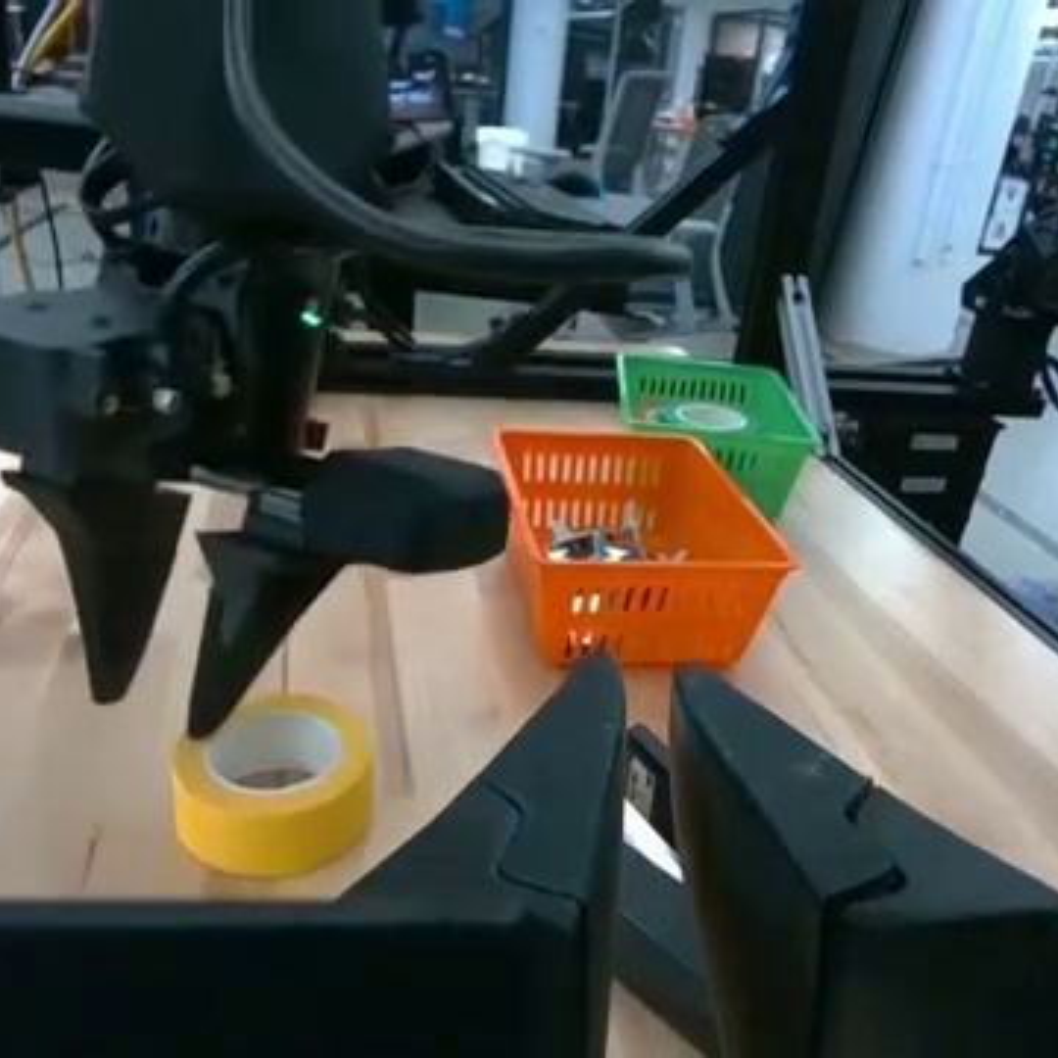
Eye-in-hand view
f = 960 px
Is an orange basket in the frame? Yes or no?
yes
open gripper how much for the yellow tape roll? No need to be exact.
around 58 millimetres
